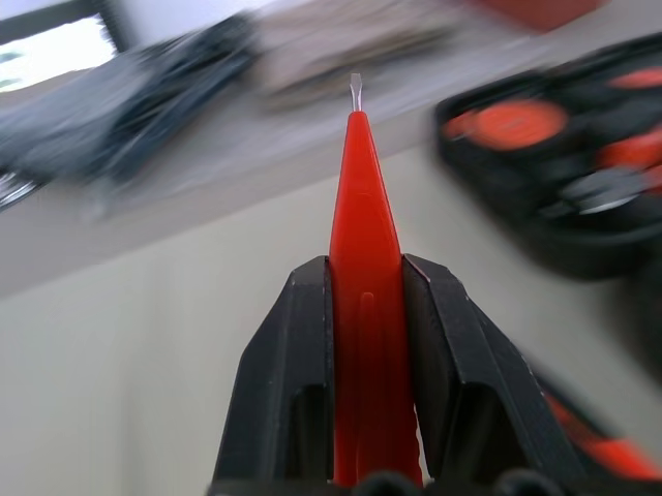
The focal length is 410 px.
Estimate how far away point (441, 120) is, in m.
0.24
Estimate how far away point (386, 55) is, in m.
0.34
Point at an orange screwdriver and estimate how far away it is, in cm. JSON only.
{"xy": [362, 258], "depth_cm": 8.9}
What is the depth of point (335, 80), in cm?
33.4
